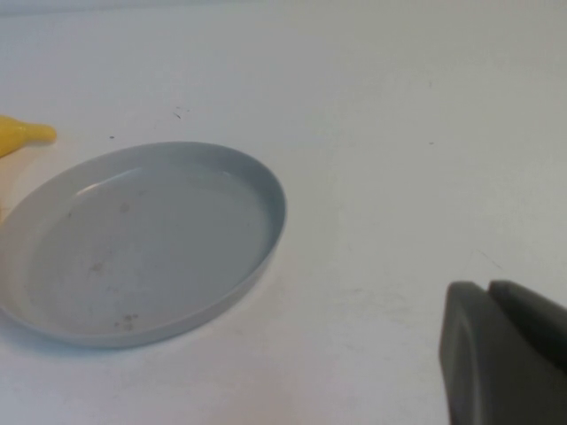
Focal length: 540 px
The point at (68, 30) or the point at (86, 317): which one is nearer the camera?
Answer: the point at (86, 317)
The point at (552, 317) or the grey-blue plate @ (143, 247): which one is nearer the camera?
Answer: the point at (552, 317)
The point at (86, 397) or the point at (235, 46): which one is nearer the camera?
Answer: the point at (86, 397)
